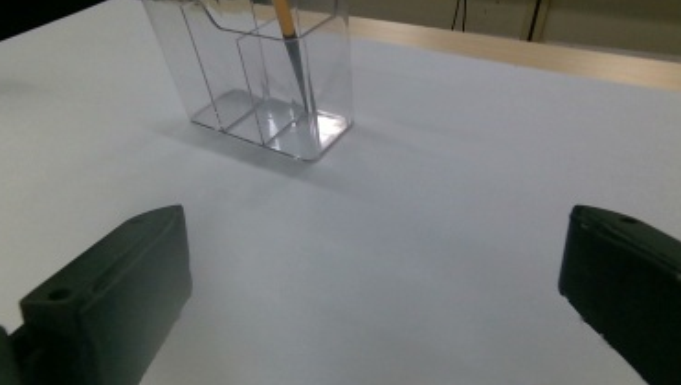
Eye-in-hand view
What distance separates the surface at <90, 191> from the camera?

0.266 m

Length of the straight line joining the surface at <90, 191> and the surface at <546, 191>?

0.289 m

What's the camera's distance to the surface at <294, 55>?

0.219 m

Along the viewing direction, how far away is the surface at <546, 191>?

0.231 m

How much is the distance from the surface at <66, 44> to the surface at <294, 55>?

0.409 m

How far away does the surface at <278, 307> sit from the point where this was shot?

0.189 m

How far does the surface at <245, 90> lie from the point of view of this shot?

0.256 m

